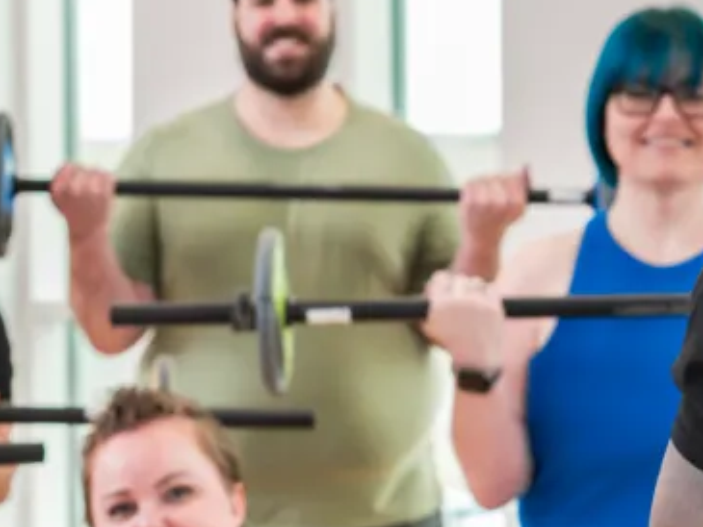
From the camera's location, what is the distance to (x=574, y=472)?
2714 mm

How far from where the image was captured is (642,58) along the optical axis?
111 inches

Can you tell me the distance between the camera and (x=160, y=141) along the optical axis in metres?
3.62

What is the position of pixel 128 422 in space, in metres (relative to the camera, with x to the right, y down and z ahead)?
(-0.24, 0.17, 2.68)

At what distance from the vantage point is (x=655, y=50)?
2822 millimetres

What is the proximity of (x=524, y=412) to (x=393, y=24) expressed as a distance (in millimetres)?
2924

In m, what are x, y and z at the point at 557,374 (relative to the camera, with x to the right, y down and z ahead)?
(0.24, 0.13, 2.79)

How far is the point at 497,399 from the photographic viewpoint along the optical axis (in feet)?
9.20

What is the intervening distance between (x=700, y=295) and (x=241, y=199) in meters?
2.24

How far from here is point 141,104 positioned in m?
6.39

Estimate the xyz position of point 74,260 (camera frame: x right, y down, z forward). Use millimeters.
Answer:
(-400, -5, 3571)

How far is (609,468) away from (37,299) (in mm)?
4473

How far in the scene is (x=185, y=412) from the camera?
270 centimetres

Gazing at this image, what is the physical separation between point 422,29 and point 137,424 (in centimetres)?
300

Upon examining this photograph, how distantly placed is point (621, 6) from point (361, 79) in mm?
1007

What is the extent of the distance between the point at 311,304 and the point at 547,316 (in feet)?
1.34

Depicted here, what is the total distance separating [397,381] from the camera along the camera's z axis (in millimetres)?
3494

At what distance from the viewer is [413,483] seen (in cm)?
350
